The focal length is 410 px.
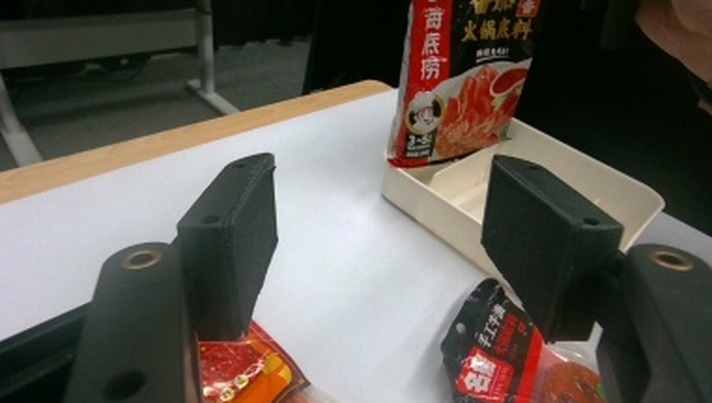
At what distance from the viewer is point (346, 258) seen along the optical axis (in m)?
0.363

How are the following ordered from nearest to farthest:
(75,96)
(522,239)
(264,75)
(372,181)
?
(522,239) → (372,181) → (75,96) → (264,75)

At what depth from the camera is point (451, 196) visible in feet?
1.500

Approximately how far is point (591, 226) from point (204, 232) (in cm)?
7.1

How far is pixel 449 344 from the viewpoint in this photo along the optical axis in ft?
0.955

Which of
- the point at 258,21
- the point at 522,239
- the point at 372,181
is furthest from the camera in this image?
the point at 258,21

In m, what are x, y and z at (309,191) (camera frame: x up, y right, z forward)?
(0.011, -0.049, 0.429)

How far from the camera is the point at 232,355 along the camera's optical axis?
26.3 cm

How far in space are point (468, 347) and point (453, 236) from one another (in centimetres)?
11.4

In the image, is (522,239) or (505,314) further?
(505,314)

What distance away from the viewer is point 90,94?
1753 mm

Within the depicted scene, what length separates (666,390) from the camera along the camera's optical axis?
5.4 centimetres

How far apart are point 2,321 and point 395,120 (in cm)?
33.5

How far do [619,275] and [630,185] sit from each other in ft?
1.222

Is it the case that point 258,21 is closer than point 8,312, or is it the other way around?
point 8,312

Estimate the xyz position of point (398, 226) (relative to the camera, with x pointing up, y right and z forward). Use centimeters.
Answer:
(-2.6, 4.4, 41.0)

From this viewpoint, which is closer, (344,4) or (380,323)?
(380,323)

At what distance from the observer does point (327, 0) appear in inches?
57.28

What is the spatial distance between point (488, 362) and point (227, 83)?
207.0 cm

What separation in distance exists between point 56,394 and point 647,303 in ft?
0.302

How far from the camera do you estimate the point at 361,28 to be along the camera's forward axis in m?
1.430

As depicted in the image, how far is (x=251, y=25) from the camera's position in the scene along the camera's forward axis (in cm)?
244.9

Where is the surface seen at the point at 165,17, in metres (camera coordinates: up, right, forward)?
(0.736, -0.760, 1.605)
